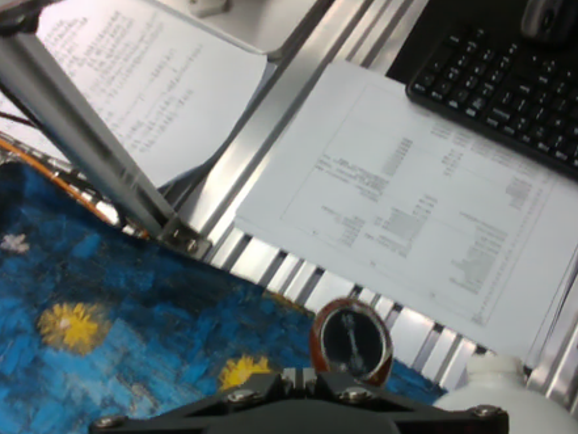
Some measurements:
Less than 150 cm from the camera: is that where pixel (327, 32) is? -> yes
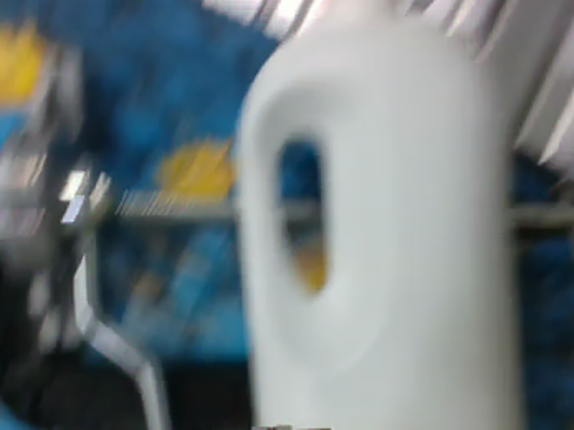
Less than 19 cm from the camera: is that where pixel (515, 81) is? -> no
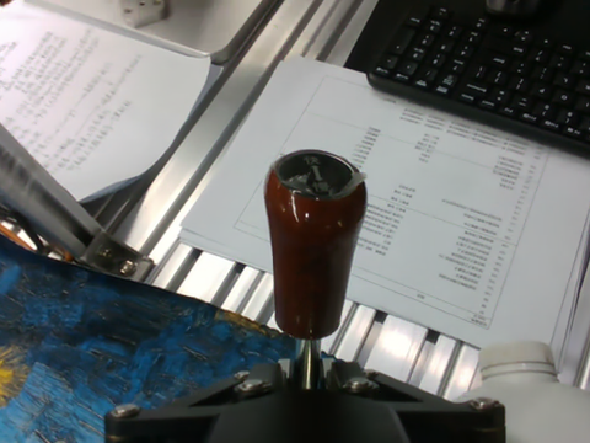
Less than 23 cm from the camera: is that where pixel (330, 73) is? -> no
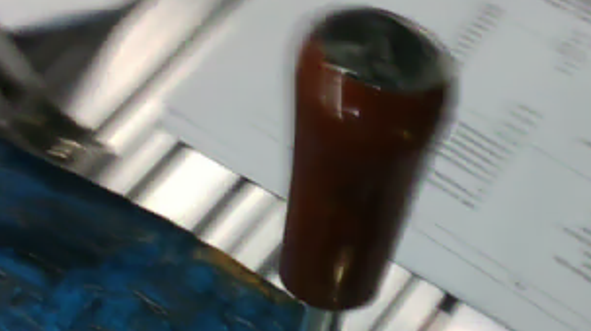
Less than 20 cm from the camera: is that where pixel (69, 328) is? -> no
